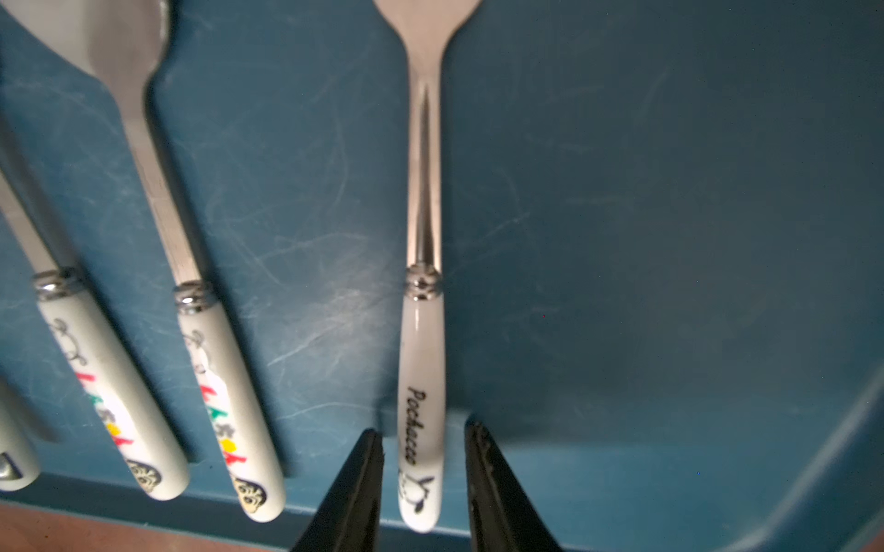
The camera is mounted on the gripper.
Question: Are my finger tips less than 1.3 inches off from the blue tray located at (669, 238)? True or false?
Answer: False.

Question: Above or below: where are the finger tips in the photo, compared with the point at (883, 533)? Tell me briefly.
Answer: The finger tips appear above the point at (883, 533) in the photo.

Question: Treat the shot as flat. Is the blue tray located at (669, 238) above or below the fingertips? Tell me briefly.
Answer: In the shot, the blue tray located at (669, 238) is above the fingertips.

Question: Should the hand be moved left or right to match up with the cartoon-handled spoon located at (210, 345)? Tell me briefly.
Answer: The cartoon-handled spoon located at (210, 345) is positioned to the gripper's left.

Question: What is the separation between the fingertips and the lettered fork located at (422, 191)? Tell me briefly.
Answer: The separation between the fingertips and the lettered fork located at (422, 191) measures 73 millimetres.

